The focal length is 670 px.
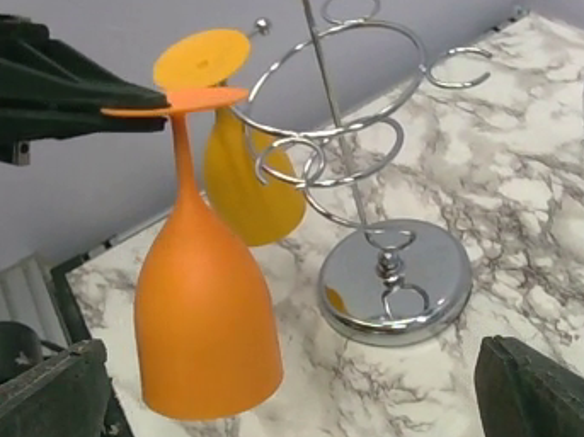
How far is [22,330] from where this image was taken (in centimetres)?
55.2

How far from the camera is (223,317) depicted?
347 mm

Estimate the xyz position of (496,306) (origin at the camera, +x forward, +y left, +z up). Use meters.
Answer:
(0.589, -0.184, -0.080)

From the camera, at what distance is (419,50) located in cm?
85.9

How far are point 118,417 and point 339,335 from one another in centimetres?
22.0

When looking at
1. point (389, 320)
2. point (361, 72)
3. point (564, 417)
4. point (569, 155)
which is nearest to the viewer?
point (564, 417)

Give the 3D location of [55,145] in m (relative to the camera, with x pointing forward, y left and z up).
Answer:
(0.771, 0.267, 0.082)

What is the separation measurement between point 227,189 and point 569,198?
1.143 ft

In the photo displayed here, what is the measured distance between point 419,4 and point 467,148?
253 millimetres

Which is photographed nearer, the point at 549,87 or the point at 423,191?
the point at 423,191

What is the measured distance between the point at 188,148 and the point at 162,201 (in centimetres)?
53.7

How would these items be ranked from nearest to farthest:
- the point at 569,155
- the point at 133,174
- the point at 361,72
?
the point at 569,155 < the point at 133,174 < the point at 361,72

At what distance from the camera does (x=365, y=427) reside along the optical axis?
539 millimetres

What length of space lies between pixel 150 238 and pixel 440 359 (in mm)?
384

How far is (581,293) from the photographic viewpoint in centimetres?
57.5

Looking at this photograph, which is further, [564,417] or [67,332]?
[67,332]

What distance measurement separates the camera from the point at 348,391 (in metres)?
0.568

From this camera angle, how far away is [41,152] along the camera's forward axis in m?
0.769

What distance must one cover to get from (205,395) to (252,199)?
0.231 metres

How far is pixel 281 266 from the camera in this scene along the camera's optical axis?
2.301ft

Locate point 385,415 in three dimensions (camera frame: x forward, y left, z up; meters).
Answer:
(0.541, -0.078, -0.164)

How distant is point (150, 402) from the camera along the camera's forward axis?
1.199 ft
